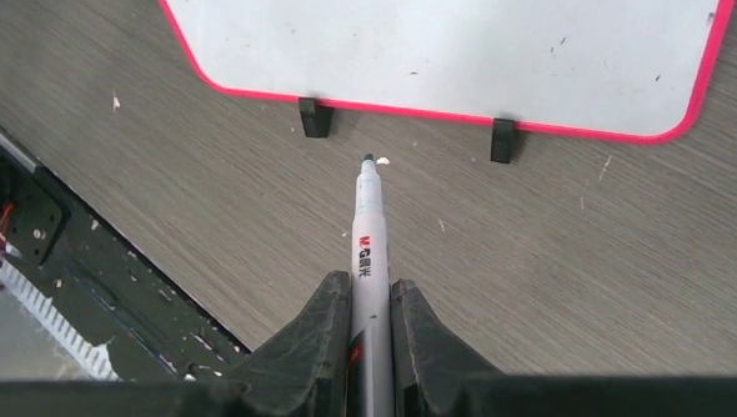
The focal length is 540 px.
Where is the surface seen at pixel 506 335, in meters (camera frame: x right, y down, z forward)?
(0.094, 0.086, 0.361)

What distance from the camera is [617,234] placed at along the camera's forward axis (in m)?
0.335

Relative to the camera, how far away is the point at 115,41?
518mm

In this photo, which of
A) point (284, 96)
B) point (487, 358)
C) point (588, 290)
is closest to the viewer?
point (588, 290)

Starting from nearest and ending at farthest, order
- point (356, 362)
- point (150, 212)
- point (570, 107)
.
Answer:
point (356, 362), point (570, 107), point (150, 212)

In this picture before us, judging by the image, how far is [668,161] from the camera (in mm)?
324

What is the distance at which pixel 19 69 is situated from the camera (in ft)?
1.885

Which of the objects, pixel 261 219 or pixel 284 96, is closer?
pixel 284 96

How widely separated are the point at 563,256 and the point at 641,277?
1.88 inches

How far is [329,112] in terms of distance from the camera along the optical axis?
0.411 m

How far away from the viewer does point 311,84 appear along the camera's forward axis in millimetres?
385

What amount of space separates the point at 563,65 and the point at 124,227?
40.8 centimetres

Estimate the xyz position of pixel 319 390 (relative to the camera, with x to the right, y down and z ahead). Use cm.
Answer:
(-0.7, 2.5, 7.3)

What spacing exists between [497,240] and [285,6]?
0.673ft

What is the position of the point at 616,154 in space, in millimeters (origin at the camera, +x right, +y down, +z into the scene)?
(157, -34, 336)

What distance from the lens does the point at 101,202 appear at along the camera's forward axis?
0.520m

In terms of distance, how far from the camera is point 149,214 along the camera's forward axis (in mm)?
495

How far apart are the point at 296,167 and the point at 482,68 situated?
0.177 metres

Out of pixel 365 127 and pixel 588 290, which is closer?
pixel 588 290

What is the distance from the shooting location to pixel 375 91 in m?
0.365

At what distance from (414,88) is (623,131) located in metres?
0.129

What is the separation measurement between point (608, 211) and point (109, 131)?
443 millimetres

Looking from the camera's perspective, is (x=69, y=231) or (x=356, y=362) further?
(x=69, y=231)
